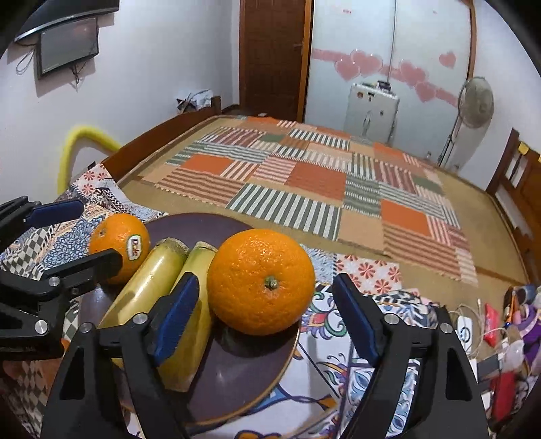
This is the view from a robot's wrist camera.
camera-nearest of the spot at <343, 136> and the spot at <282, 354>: spot at <282, 354>
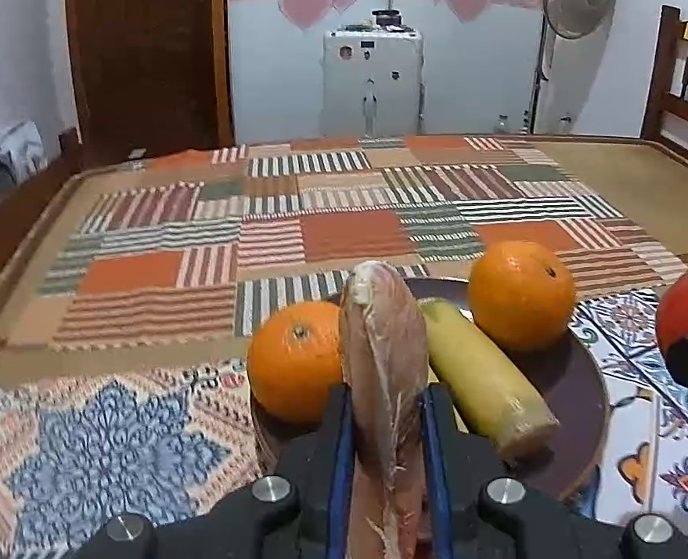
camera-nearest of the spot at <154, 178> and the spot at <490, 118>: spot at <154, 178>
